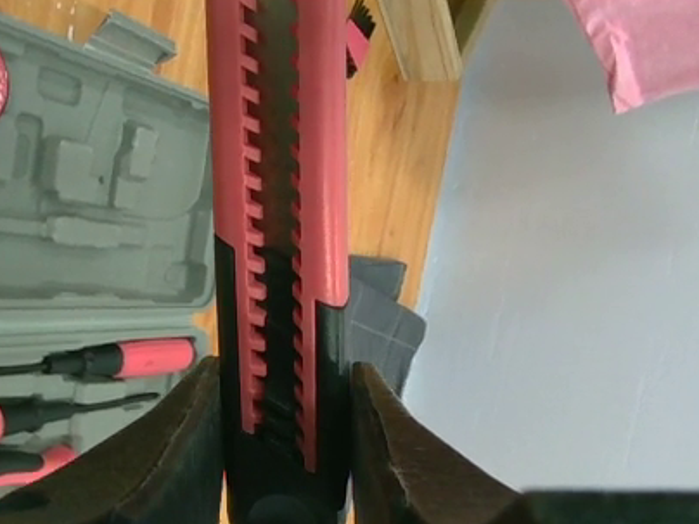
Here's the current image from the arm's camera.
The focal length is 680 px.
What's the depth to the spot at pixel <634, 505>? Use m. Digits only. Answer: 0.034
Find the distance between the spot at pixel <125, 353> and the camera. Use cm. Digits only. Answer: 34.5
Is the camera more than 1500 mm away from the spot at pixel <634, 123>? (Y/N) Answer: N.
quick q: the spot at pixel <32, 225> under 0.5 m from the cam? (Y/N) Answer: Y.
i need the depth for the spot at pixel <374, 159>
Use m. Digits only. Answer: 0.602
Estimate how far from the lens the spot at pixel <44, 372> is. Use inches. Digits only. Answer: 12.2
